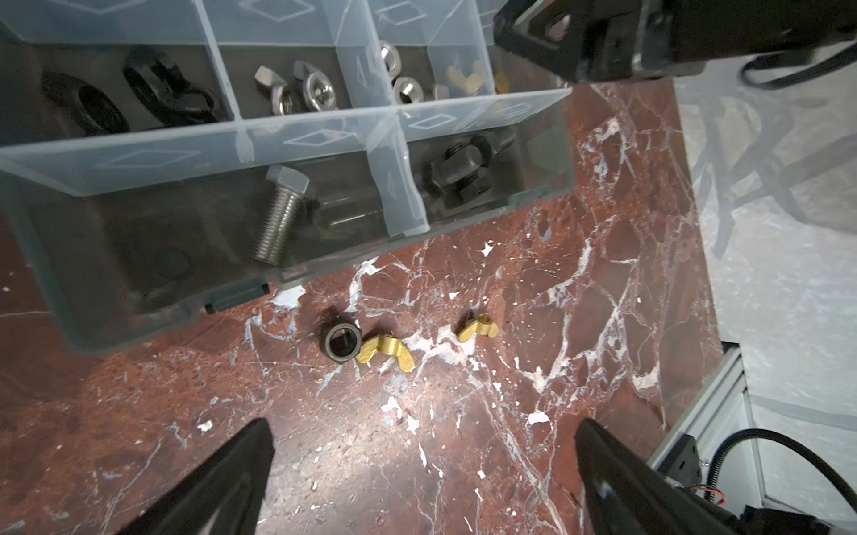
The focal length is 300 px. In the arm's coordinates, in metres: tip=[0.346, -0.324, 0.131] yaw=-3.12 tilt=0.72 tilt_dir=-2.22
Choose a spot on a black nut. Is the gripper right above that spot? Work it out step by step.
Black nut: pixel (342, 341)
Going straight down, the gripper lands at: (341, 366)
Error right in the picture ≈ 0.002 m
Error up in the picture ≈ 0.013 m
Picture right, in the arm's axes = (cos(yaw), sin(yaw)) = (cos(-3.12), sin(-3.12)) = (-1.000, -0.022)
Picture up, in the arm's axes = (-sin(yaw), cos(yaw)) = (0.022, -1.000)
Move = error right × picture right + error up × picture up = 0.002 × (-1.000, -0.022) + 0.013 × (0.022, -1.000) = (-0.002, -0.013) m
Target = tip + move = (0.346, -0.324) + (-0.002, -0.013) = (0.344, -0.337) m
Distance to move = √((-0.002)² + (-0.013)²) = 0.013 m
Lined up (within 0.02 m)? 0.013 < 0.02, so yes
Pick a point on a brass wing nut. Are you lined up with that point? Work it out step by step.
Brass wing nut: pixel (385, 347)
Going straight down, the gripper lands at: (341, 366)
Error right in the picture ≈ 0.028 m
Error up in the picture ≈ 0.008 m
Picture right, in the arm's axes = (cos(yaw), sin(yaw)) = (cos(-3.12), sin(-3.12)) = (-1.000, -0.022)
Picture up, in the arm's axes = (-sin(yaw), cos(yaw)) = (0.022, -1.000)
Move = error right × picture right + error up × picture up = 0.028 × (-1.000, -0.022) + 0.008 × (0.022, -1.000) = (-0.028, -0.009) m
Target = tip + move = (0.346, -0.324) + (-0.028, -0.009) = (0.318, -0.333) m
Distance to move = √((-0.028)² + (-0.009)²) = 0.029 m
Lined up (within 0.02 m)? 0.029 ≥ 0.02, so no
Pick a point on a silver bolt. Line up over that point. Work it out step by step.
Silver bolt: pixel (280, 217)
Going straight down, the gripper lands at: (341, 366)
Error right in the picture ≈ -0.036 m
Error up in the picture ≈ 0.082 m
Picture right, in the arm's axes = (cos(yaw), sin(yaw)) = (cos(-3.12), sin(-3.12)) = (-1.000, -0.022)
Picture up, in the arm's axes = (-sin(yaw), cos(yaw)) = (0.022, -1.000)
Move = error right × picture right + error up × picture up = -0.036 × (-1.000, -0.022) + 0.082 × (0.022, -1.000) = (0.038, -0.081) m
Target = tip + move = (0.346, -0.324) + (0.038, -0.081) = (0.384, -0.405) m
Distance to move = √(0.038² + (-0.081)²) = 0.089 m
Lined up before moving (within 0.02 m)? 0.089 ≥ 0.02, so no
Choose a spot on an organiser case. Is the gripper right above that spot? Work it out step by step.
Organiser case: pixel (139, 297)
Going straight down, the gripper lands at: (341, 366)
Error right in the picture ≈ -0.098 m
Error up in the picture ≈ 0.041 m
Picture right, in the arm's axes = (cos(yaw), sin(yaw)) = (cos(-3.12), sin(-3.12)) = (-1.000, -0.022)
Picture up, in the arm's axes = (-sin(yaw), cos(yaw)) = (0.022, -1.000)
Move = error right × picture right + error up × picture up = -0.098 × (-1.000, -0.022) + 0.041 × (0.022, -1.000) = (0.099, -0.039) m
Target = tip + move = (0.346, -0.324) + (0.099, -0.039) = (0.445, -0.363) m
Distance to move = √(0.099² + (-0.039)²) = 0.106 m
Lined up (within 0.02 m)? 0.106 ≥ 0.02, so no
